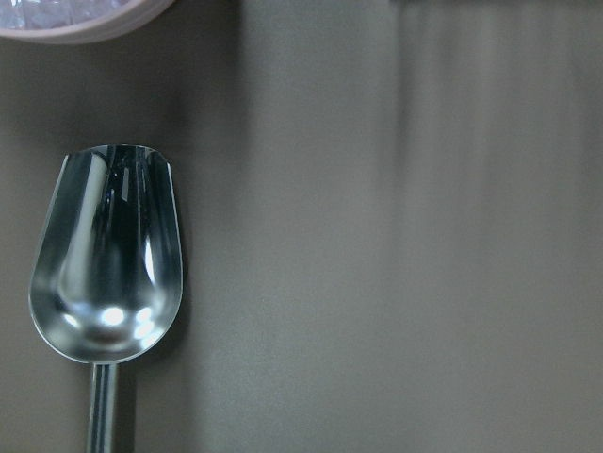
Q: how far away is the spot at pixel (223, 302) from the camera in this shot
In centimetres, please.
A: 32.9cm
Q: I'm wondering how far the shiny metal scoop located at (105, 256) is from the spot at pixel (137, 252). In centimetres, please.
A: 1.9cm
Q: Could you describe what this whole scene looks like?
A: A shiny metal scoop lies on the left side of a plain grey surface, with its handle running off the bottom of the view. Part of a pale, round-rimmed container with translucent contents shows in the top left corner. The rest of the surface is mostly bare, with soft shadows and a dark edge at the top.
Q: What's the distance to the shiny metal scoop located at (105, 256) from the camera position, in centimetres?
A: 28.9cm
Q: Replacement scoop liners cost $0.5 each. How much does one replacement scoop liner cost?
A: One replacement scoop liner costs $0.5.
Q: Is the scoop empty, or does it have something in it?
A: The scoop is empty.
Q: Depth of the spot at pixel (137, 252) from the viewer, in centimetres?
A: 29.5cm
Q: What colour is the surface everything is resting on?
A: Dull grey
